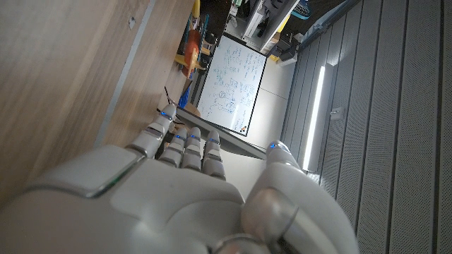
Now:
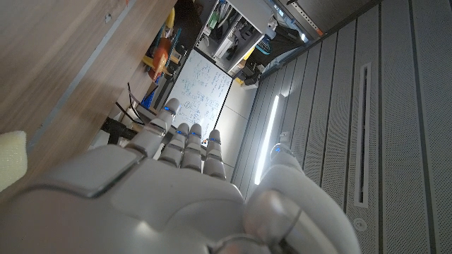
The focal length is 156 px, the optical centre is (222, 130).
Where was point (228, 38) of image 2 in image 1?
[257, 12]
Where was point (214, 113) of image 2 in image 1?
[249, 98]
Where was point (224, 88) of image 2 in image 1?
[258, 69]
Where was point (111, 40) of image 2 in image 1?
[141, 47]
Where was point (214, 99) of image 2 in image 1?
[248, 84]
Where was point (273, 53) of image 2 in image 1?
[314, 15]
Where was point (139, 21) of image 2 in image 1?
[165, 18]
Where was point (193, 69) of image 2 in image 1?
[224, 56]
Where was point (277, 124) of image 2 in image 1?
[326, 100]
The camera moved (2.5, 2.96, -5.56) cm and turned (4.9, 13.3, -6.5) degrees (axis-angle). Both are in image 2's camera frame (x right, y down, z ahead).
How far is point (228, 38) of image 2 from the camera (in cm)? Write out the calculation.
Match in image 1: (257, 12)
Lens distortion: small, but non-square pixels can throw off triangulation
Estimated depth ≈ 217.1 cm
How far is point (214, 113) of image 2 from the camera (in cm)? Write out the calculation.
Match in image 1: (249, 98)
Lens distortion: small
Corrected for the turn = (249, 98) rotated by (-4.9, -13.3, 6.5) degrees = (215, 113)
Shift in x = 215 - 214 = 1 px, too small to triangulate
Estimated depth ≈ 236.8 cm
